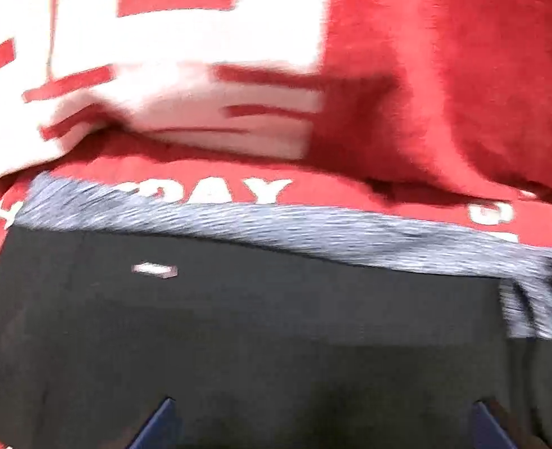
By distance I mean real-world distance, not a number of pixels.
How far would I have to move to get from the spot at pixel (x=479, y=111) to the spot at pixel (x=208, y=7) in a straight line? 0.167m
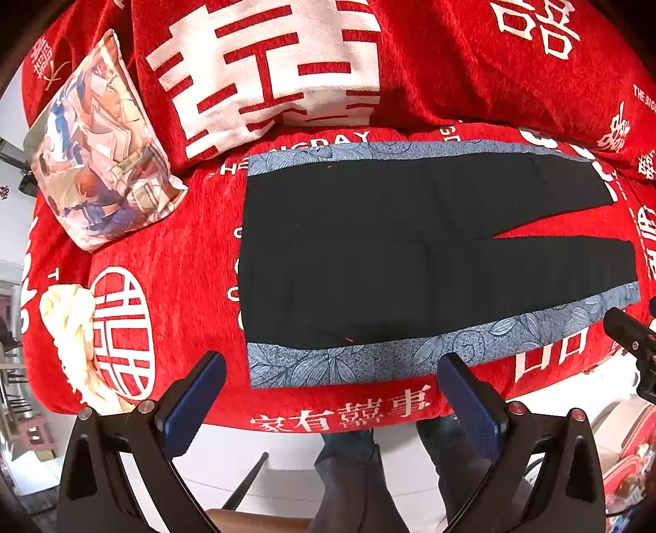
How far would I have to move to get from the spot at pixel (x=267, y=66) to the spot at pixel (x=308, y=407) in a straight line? 0.339m
